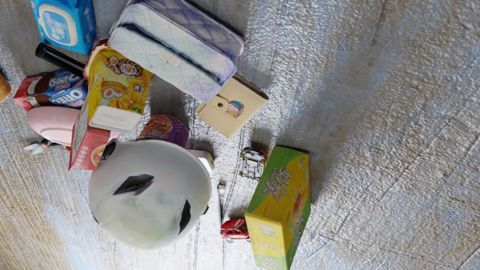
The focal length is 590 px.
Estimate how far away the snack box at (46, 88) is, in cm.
114.3
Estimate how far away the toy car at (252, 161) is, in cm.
112.1
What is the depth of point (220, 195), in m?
1.32
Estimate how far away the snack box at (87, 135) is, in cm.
105.6
